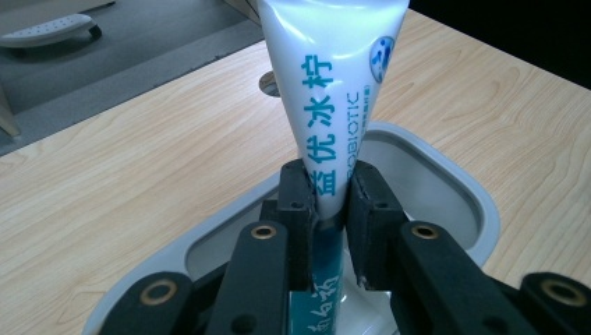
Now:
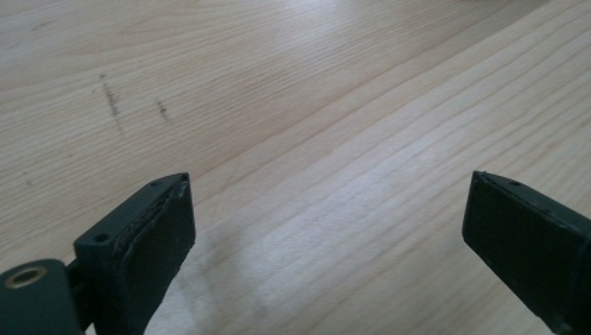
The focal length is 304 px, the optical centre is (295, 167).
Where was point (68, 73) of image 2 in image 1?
out of view
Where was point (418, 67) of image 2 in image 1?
out of view
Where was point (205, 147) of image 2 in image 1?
out of view
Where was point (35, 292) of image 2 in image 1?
on the gripper
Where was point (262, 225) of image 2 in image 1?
out of view
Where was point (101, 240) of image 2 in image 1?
on the gripper
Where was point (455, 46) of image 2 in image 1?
out of view
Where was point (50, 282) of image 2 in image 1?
on the gripper
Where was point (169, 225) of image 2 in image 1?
on the gripper
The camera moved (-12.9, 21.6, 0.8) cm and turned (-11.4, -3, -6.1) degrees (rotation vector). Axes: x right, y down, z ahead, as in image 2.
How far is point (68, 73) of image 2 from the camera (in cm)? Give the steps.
Same point in image 1: out of view, so can't triangulate
Depth by eye ~ 15.8 cm
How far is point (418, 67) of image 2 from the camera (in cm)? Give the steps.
Same point in image 1: out of view, so can't triangulate
Depth by eye ~ 15.8 cm
